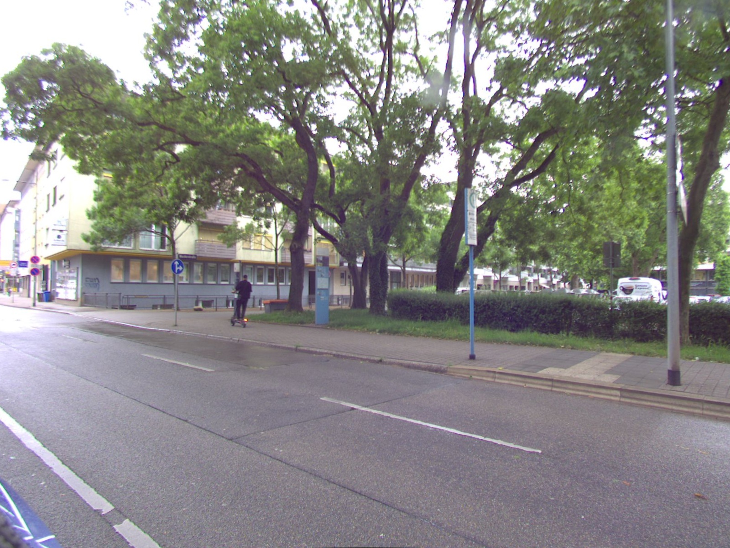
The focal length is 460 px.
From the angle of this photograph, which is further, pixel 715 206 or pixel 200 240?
pixel 715 206

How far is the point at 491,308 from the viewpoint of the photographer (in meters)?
15.6

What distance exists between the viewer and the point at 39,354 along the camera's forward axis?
10112 millimetres

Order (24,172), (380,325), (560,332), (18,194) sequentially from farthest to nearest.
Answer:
(18,194) → (24,172) → (380,325) → (560,332)

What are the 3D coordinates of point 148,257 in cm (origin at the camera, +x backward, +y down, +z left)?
(-3476, -120, 1647)

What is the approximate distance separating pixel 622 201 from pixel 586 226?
2091 mm

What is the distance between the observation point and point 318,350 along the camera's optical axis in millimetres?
11295

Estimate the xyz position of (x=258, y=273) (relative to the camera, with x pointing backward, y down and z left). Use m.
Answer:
(-48.99, -0.01, 11.35)

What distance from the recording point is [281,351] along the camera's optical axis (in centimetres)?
1172

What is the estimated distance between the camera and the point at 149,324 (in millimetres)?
19902

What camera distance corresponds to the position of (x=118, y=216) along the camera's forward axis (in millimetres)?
23849

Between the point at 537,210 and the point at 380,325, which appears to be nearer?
the point at 380,325

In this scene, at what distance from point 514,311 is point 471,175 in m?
7.74

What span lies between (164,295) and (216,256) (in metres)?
4.94

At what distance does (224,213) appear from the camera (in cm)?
3918

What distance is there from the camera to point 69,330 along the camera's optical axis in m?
16.6

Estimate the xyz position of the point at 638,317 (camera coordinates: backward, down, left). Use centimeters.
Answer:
(-1263, 117, -763)

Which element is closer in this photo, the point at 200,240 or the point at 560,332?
the point at 560,332

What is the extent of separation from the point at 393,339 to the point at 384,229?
7884 mm

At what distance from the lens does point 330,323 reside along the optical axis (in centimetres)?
1753

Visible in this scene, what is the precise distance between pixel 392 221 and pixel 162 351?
35.2 feet

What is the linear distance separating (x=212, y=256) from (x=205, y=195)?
1502 cm

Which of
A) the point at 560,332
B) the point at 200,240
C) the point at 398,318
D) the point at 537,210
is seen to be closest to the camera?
the point at 560,332
